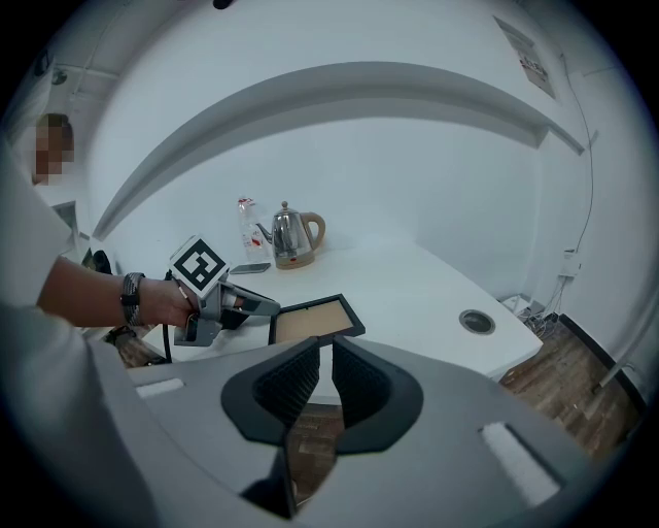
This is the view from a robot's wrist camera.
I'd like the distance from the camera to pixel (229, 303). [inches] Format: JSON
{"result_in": 8.1}
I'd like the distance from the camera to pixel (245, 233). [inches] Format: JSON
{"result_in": 24.9}
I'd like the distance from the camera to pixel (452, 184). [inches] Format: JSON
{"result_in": 21.1}
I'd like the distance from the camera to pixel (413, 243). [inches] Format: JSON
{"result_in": 24.9}
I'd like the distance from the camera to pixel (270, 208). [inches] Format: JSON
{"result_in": 25.7}
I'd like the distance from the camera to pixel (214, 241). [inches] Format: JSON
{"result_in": 28.9}
